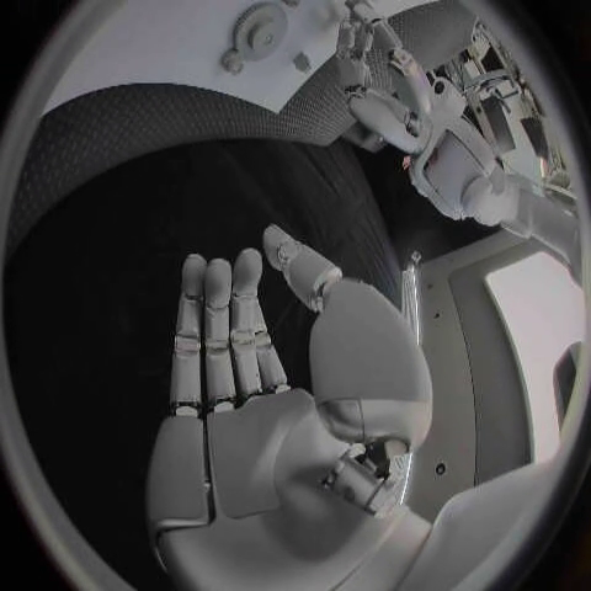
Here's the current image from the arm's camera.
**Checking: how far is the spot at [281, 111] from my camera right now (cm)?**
25.0 cm

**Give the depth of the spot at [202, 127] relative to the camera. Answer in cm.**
17.1 cm

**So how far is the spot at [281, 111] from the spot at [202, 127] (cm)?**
16.5 cm

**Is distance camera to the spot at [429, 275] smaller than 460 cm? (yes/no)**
yes

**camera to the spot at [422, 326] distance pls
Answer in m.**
1.928 m

